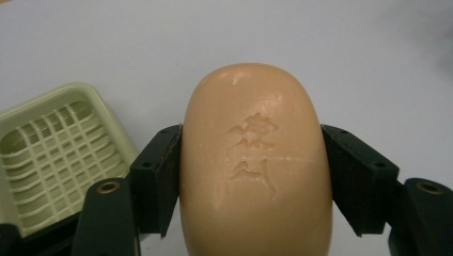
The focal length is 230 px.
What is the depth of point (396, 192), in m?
0.065
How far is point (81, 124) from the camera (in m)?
0.182
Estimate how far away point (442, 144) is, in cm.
19.8
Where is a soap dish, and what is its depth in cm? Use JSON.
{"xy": [66, 147], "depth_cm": 17.2}
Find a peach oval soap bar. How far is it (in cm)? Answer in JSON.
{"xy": [255, 192], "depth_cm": 6.7}
